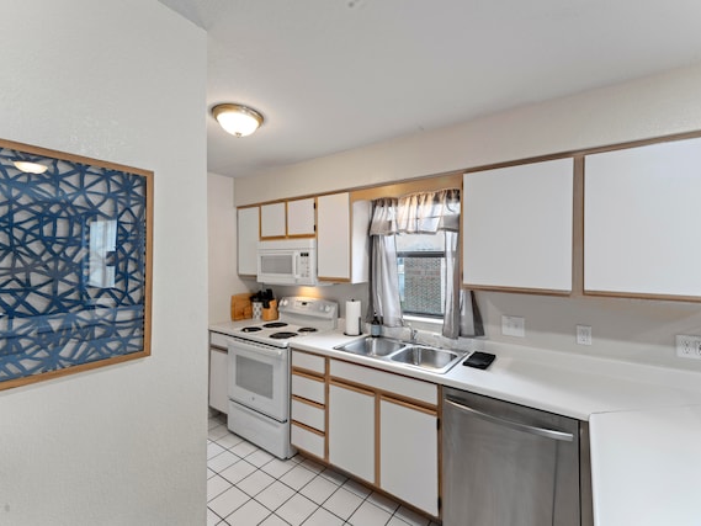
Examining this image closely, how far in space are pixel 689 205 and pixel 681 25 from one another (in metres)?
0.71

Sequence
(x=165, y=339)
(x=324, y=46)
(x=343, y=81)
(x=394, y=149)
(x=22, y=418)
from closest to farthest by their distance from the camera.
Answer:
1. (x=22, y=418)
2. (x=165, y=339)
3. (x=324, y=46)
4. (x=343, y=81)
5. (x=394, y=149)

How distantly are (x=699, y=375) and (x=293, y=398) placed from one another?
7.87 ft

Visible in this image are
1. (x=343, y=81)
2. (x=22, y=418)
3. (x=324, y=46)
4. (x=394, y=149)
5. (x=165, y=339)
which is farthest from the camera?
(x=394, y=149)

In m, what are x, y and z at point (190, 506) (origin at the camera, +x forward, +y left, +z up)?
(1.12, 0.57, -0.86)

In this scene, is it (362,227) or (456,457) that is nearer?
(456,457)

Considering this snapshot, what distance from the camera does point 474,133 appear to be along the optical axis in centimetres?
191

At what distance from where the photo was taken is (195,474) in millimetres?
1138

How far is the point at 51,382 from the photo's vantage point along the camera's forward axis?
840 millimetres

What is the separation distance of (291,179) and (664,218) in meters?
2.51

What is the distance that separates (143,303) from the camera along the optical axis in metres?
1.01

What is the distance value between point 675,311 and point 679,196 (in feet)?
2.09

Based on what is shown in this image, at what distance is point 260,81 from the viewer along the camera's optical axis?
1544mm

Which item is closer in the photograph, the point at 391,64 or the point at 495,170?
the point at 391,64

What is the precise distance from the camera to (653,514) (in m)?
0.79

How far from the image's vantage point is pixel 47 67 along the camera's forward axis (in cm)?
84

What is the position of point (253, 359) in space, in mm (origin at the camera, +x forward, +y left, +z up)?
(2624, 807, -800)

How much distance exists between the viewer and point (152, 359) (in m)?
1.03

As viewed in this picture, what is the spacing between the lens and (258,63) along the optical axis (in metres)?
1.40

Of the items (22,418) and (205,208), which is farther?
(205,208)

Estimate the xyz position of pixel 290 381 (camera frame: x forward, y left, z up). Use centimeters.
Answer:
(245, 47, -92)

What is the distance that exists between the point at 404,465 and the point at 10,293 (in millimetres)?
1957

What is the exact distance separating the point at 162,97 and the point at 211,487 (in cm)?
238
